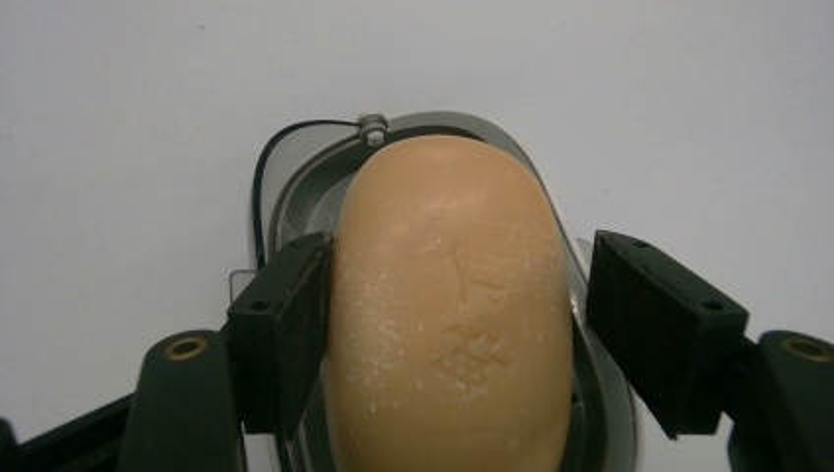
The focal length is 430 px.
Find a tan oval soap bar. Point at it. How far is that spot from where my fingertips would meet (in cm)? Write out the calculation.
Where the fingertips would meet: pixel (453, 264), depth ~ 11.4 cm
Tan oval soap bar: pixel (447, 380), depth ~ 7.5 cm
Ahead = object depth - fingertip depth = 7.5 - 11.4 = -3.9 cm
Right of the fingertips ~ -0.4 cm
Down from the fingertips ~ 1.8 cm
Total distance = sqrt(ahead**2 + right**2 + down**2) = sqrt((-3.9)**2 + (-0.4)**2 + 1.8**2) = 4.3 cm
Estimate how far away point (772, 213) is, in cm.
18.8
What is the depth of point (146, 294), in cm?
15.6
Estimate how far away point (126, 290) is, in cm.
15.6
